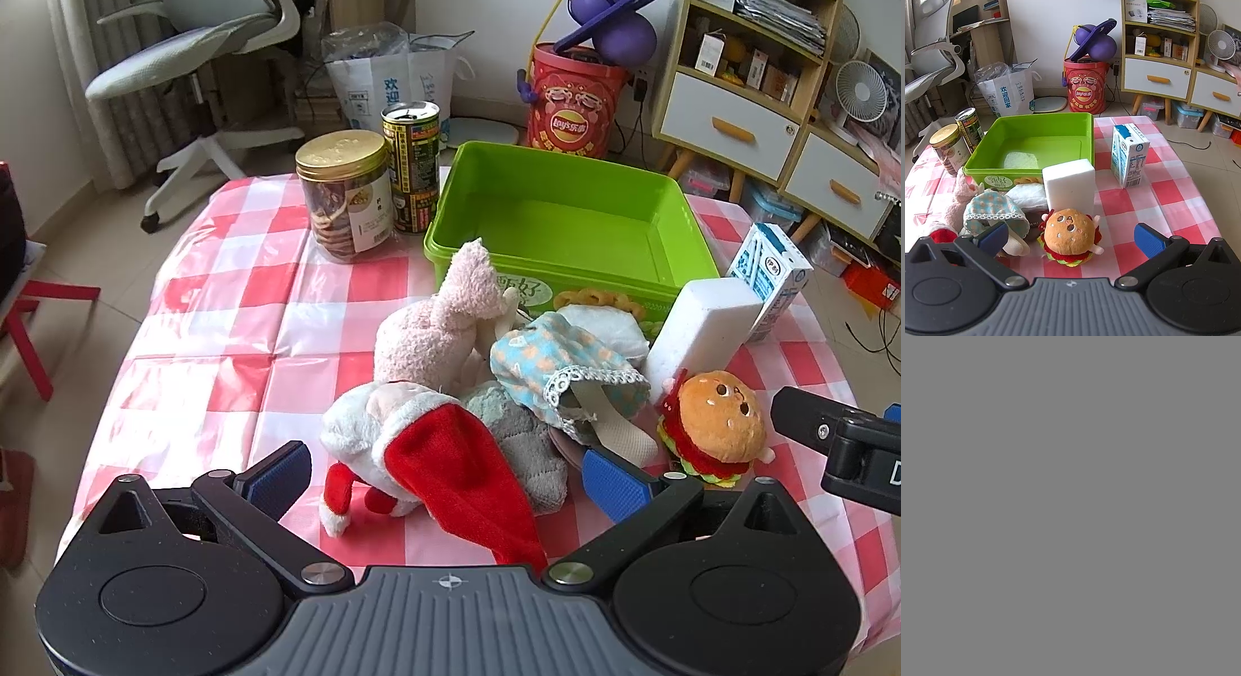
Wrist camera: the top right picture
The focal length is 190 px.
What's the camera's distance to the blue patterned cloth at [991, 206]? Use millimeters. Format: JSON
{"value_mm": 251}
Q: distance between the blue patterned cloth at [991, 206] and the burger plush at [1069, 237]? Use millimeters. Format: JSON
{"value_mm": 117}
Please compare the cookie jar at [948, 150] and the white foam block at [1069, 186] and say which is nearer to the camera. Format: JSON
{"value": "white foam block"}
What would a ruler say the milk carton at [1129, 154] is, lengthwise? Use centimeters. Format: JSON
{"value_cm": 12.0}
